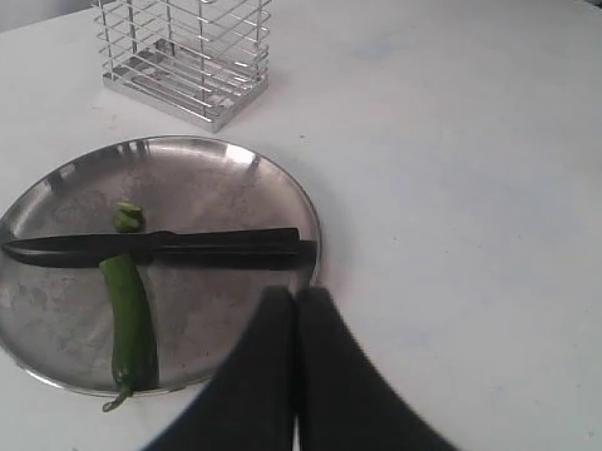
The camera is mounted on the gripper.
Measured from the camera, the spot at pixel (x=467, y=183) sits behind the spot at pixel (x=227, y=341) by 0.121 m.
The camera is separated from the knife handle near (x=255, y=247) by 0.491 m.
The camera is separated from the spot at pixel (x=220, y=203) by 0.538 m.
Between the spot at pixel (x=503, y=393) and the spot at pixel (x=479, y=222), the greater distance from the camera belongs to the spot at pixel (x=479, y=222).
Judging by eye, the spot at pixel (x=118, y=449) is 0.391 m from the camera.
